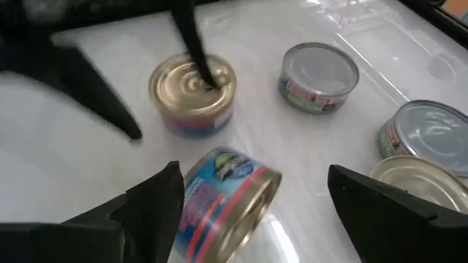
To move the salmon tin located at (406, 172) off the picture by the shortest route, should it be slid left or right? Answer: right
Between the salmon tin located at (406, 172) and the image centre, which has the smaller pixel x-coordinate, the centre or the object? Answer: the centre
